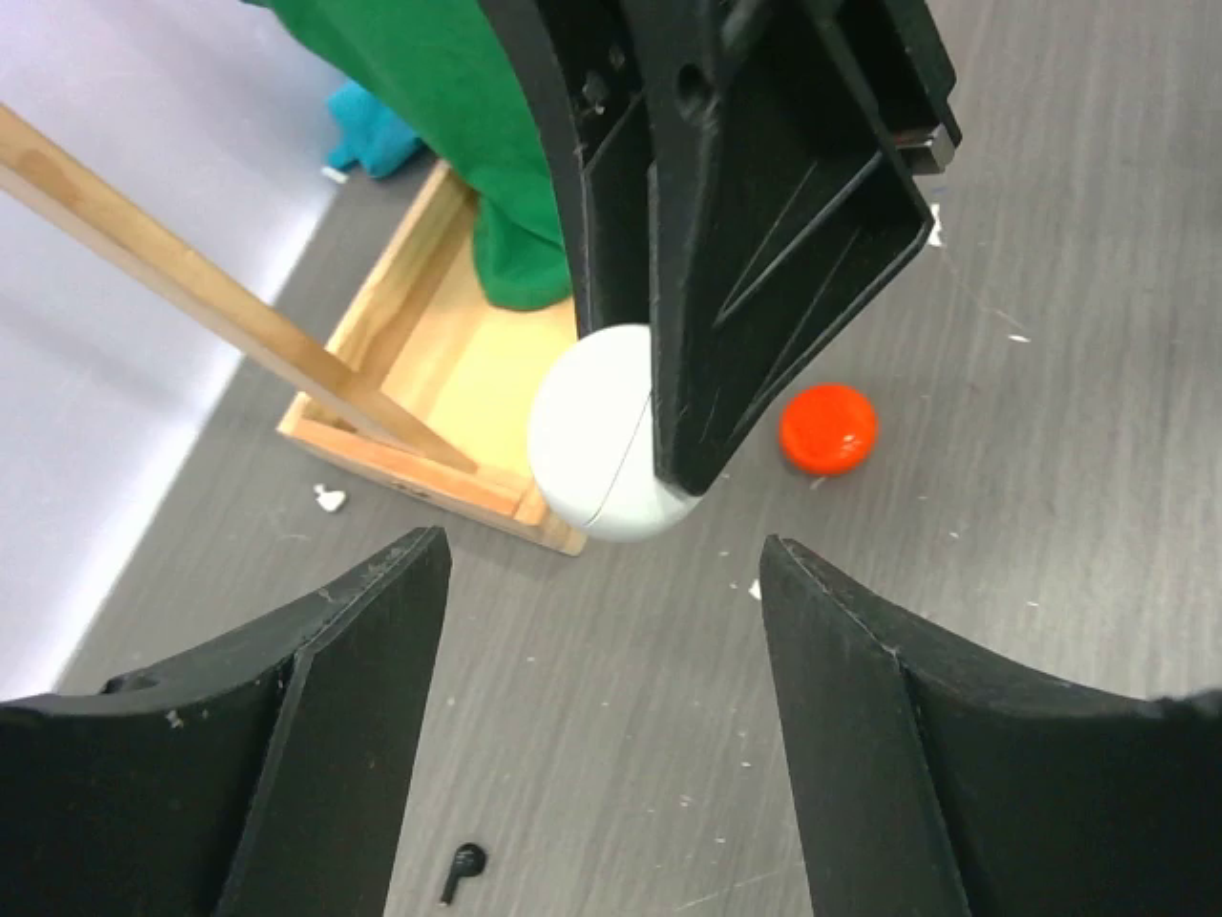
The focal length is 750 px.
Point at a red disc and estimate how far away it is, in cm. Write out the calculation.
Pixel: (829, 425)
Edges: (781, 429), (875, 429)
Size in the image = 875 - 781 = 94 px
Actual size ~ 4.6 cm
Distance = focal length * actual size / size in the image = 750 * 4.6 / 94 = 36.7 cm
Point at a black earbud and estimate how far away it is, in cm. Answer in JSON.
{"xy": [468, 864], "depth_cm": 36.7}
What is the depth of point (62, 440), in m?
0.578
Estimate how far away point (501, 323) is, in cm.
53.3
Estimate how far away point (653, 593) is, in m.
0.399
